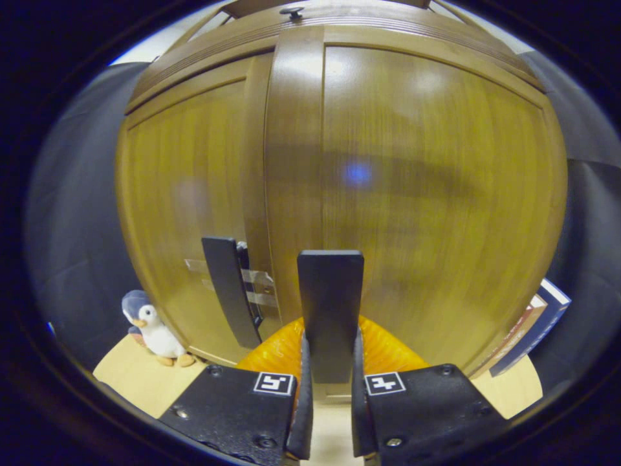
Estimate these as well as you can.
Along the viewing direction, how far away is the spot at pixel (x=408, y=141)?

116 mm.

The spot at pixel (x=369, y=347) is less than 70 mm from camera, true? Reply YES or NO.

NO.

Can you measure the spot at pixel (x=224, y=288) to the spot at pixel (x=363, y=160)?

153 mm.

